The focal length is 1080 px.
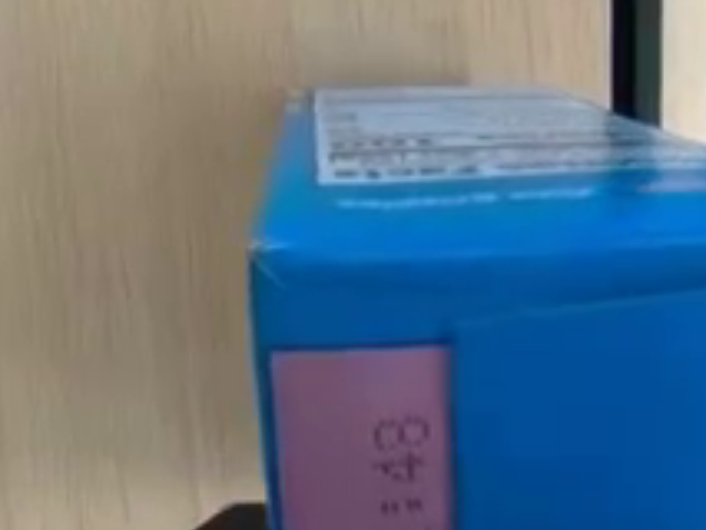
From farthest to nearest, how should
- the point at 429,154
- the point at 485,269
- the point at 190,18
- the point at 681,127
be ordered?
the point at 681,127
the point at 190,18
the point at 429,154
the point at 485,269

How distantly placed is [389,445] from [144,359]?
5.18 inches

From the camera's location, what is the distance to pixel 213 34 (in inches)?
7.24

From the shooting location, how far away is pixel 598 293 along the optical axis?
0.07 meters

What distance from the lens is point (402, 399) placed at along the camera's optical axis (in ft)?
0.22

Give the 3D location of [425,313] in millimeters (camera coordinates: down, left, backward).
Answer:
(3, -4, -65)

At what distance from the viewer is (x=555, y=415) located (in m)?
0.07

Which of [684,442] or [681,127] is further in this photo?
[681,127]

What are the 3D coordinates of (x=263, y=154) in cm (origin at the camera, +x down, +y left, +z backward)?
(-1.9, 1.5, -19.0)

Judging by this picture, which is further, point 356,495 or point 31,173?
point 31,173

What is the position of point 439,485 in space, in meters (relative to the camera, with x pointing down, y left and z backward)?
(0.014, -0.006, -0.068)

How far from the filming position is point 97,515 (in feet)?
0.65

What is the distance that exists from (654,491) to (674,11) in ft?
0.55

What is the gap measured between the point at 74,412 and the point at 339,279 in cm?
13.9

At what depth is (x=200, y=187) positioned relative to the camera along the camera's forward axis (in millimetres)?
189

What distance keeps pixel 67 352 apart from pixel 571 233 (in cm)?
14.0

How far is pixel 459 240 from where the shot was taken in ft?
0.22

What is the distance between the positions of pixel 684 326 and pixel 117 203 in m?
0.14

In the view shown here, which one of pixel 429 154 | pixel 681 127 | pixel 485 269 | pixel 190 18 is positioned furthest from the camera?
pixel 681 127

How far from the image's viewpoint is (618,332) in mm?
65

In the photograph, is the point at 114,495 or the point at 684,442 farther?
the point at 114,495

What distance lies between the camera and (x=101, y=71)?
0.18 metres
